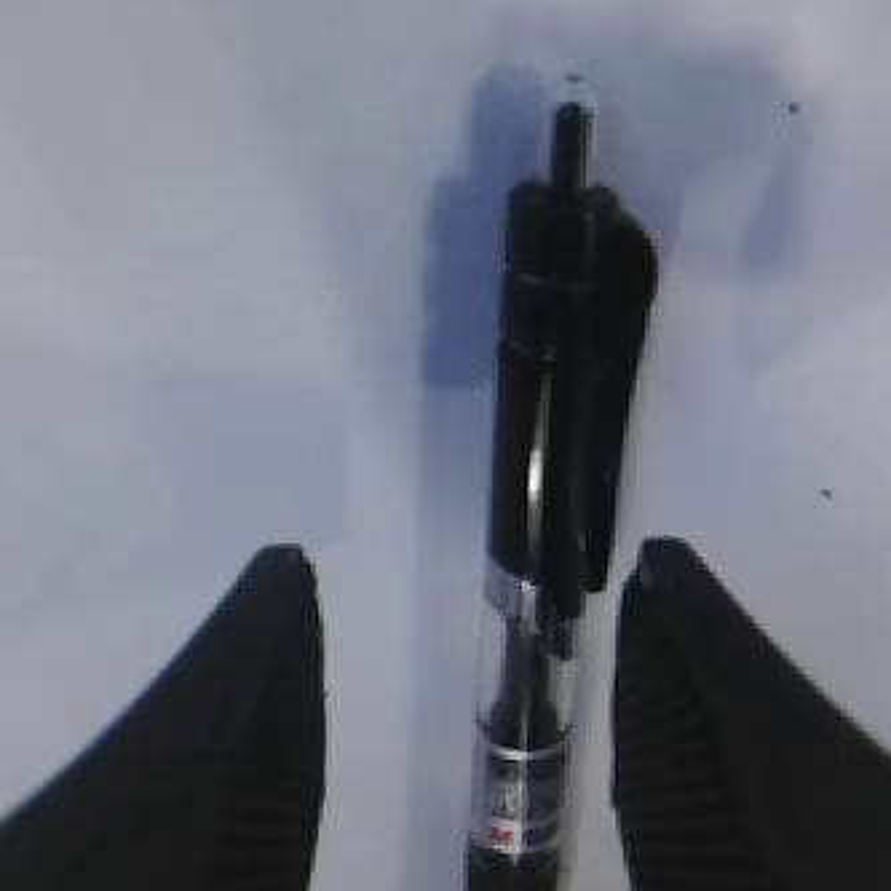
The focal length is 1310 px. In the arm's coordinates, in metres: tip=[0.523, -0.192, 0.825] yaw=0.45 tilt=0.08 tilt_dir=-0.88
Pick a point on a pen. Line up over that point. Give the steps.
Pen: at (581, 263)
Where the gripper would land: (453, 407)
Gap right in the image ≈ 0.013 m
Gap up in the image ≈ 0.022 m
Image right, in the arm's axes = (cos(yaw), sin(yaw)) = (cos(0.45), sin(0.45)) = (0.900, 0.435)
Image up, in the arm's axes = (-sin(yaw), cos(yaw)) = (-0.435, 0.900)
Move = gap right · image right + gap up · image up = 0.013 · (0.900, 0.435) + 0.022 · (-0.435, 0.900) = (0.002, 0.025) m
New position = tip + move = (0.523, -0.192) + (0.002, 0.025) = (0.525, -0.167) m
Distance to move = √(0.002² + 0.025²) = 0.025 m
Lined up before the move (within 0.02 m)? 0.025 ≥ 0.02, so no
